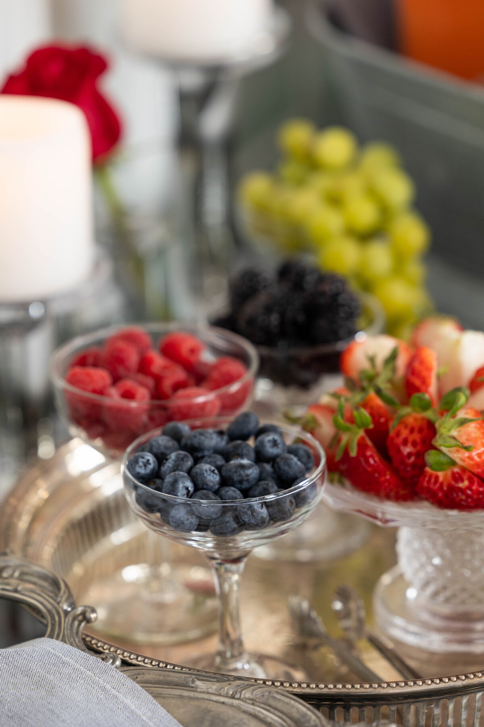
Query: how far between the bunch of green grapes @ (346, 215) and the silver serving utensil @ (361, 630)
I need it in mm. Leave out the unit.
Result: 347
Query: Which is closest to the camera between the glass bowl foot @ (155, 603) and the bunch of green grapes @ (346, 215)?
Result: glass bowl foot
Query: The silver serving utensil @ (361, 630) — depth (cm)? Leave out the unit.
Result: 61.1
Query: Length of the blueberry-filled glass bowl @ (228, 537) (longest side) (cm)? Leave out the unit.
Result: 11.0
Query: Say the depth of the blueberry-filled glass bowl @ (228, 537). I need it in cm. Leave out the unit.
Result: 52.7
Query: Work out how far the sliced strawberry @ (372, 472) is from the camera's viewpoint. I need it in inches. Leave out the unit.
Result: 22.2
